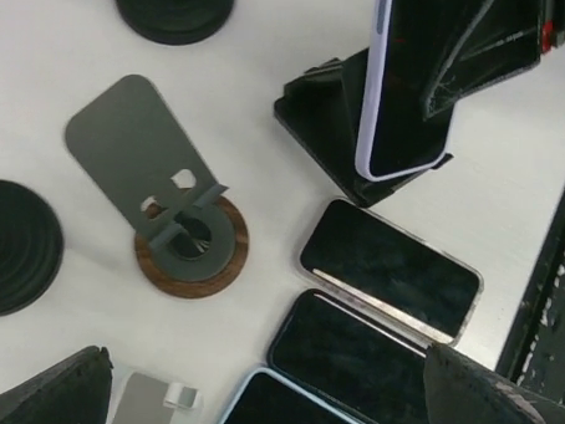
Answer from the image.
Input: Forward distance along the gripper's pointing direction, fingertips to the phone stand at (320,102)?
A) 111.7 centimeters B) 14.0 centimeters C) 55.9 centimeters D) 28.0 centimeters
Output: D) 28.0 centimeters
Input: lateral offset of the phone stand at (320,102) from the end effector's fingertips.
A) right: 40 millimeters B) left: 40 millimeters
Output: A) right: 40 millimeters
